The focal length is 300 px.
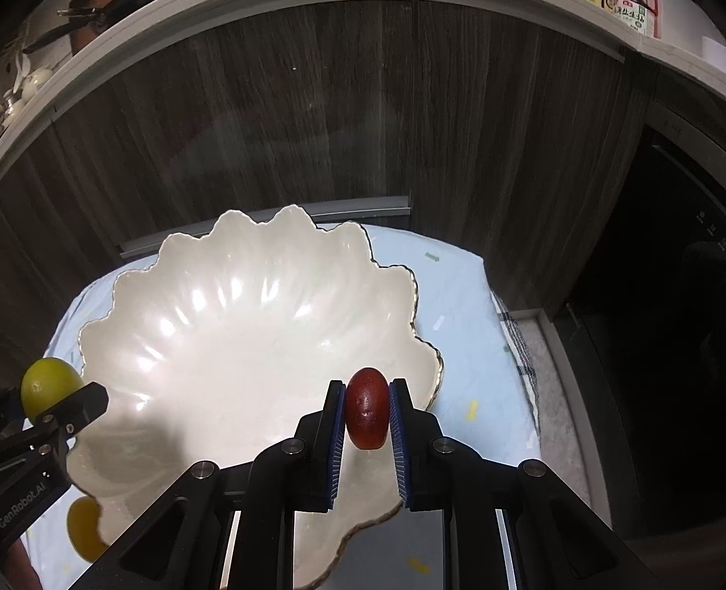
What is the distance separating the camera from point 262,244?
24.9 centimetres

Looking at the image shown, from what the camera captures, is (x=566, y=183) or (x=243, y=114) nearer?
(x=243, y=114)

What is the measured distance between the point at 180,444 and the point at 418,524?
0.179 meters

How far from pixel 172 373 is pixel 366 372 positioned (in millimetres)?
199

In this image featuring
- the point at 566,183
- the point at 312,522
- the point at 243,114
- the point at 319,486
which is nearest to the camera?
the point at 319,486

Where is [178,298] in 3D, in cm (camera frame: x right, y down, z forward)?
(-17.1, 0.1, 24.1)

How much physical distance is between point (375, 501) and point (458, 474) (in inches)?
3.03

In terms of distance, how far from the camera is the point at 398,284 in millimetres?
187

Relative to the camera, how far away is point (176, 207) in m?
0.424

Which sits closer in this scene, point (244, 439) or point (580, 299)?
point (244, 439)

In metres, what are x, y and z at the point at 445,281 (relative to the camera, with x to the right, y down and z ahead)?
(0.073, -0.012, 0.258)

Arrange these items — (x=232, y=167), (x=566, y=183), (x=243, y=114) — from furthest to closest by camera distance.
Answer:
(x=566, y=183) → (x=232, y=167) → (x=243, y=114)

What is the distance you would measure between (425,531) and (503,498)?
0.406ft

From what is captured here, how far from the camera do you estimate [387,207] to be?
18.37 inches

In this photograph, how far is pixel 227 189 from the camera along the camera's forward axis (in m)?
0.417

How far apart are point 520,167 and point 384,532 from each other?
50.4 cm

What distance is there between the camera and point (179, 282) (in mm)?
241

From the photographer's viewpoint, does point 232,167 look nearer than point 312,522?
No

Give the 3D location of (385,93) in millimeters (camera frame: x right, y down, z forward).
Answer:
(28, -264, 327)

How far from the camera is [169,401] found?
0.199 metres

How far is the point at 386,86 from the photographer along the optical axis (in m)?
0.319

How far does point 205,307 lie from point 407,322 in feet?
0.608

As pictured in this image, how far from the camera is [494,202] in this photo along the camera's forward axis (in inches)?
18.32
